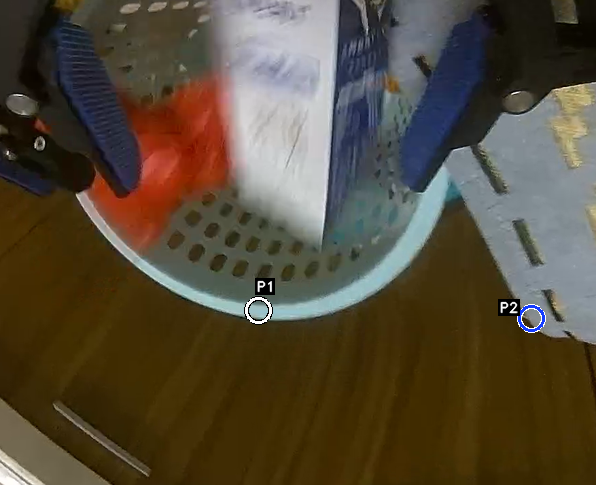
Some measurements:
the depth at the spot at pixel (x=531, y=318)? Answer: 19.1 centimeters
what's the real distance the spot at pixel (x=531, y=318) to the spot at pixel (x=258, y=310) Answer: 19.8 centimeters
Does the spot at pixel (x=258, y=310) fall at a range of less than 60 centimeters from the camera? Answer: yep
